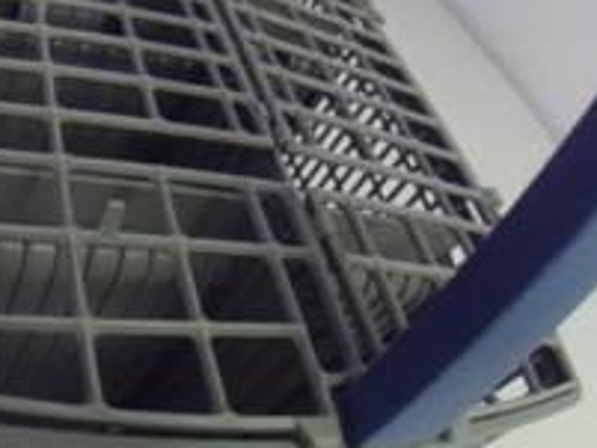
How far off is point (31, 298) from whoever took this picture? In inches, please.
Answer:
It's roughly 3.8 inches from the lens.
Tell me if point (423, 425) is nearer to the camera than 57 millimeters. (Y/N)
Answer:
N.
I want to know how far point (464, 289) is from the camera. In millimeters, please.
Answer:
92 millimeters or so.
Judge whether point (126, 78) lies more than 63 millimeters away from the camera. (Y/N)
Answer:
Y.
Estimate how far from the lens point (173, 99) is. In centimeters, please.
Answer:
About 13.9 centimeters from the camera.
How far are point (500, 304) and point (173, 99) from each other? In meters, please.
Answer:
Roughly 0.082 meters.
